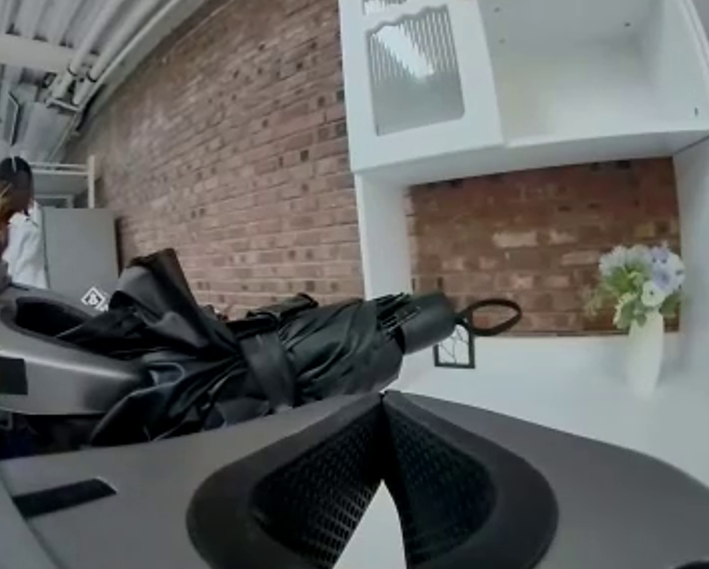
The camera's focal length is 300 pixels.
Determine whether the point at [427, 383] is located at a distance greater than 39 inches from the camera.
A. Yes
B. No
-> B.
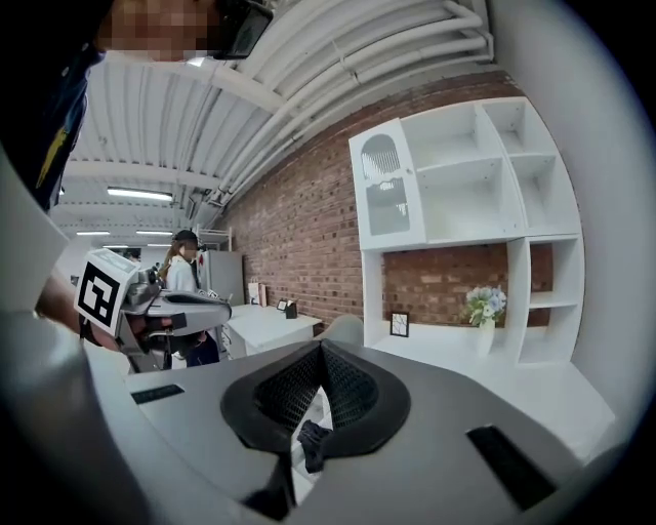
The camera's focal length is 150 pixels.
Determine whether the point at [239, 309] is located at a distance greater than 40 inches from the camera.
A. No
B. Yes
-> B.
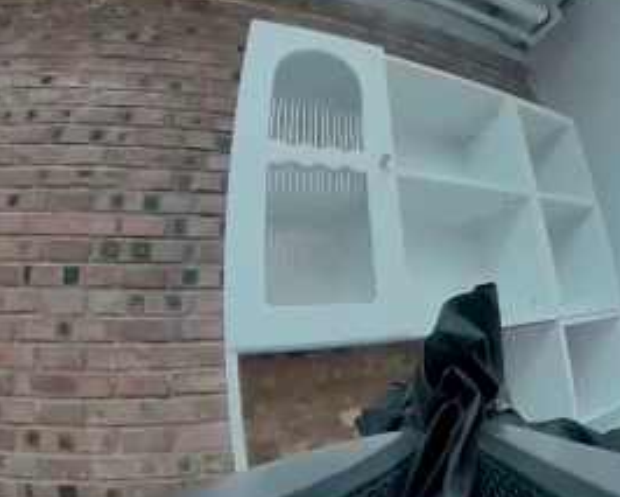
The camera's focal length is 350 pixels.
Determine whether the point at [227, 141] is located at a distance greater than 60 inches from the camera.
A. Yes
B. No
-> B.
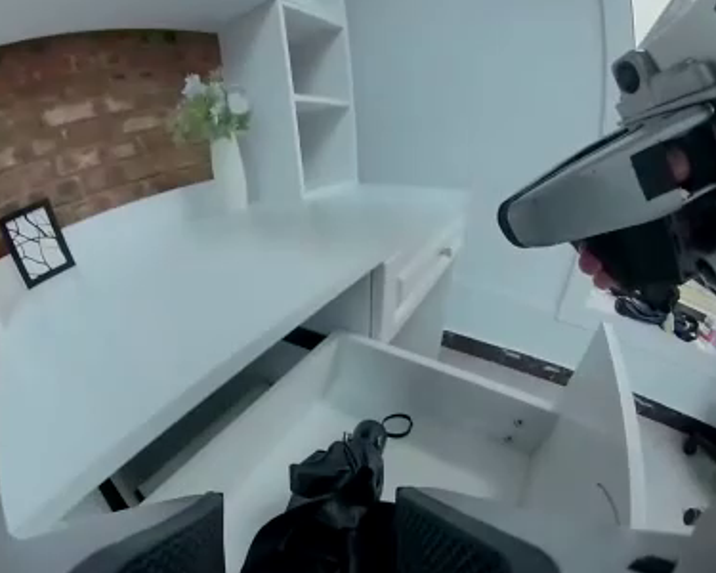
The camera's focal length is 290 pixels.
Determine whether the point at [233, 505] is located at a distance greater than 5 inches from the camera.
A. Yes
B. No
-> A.
